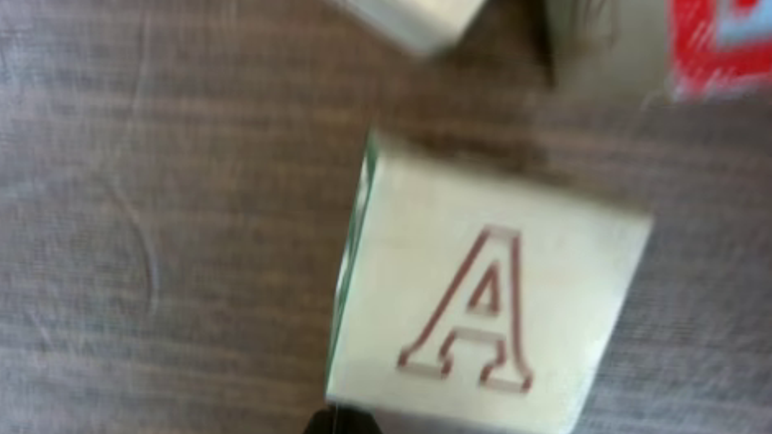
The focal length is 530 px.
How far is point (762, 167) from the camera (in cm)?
8.3
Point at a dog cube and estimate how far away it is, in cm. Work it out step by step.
Pixel: (492, 256)
Endpoints: (449, 418), (512, 174)
Size in pixels = √((512 − 449)² + (418 − 174)²) = 252 px
Actual size ≈ 2.9 cm
Distance from the camera = focal length × actual size / size in pixels = 530 × 2.9 / 252 = 6.1 cm
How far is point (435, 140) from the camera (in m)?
0.083
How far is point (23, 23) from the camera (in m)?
0.079
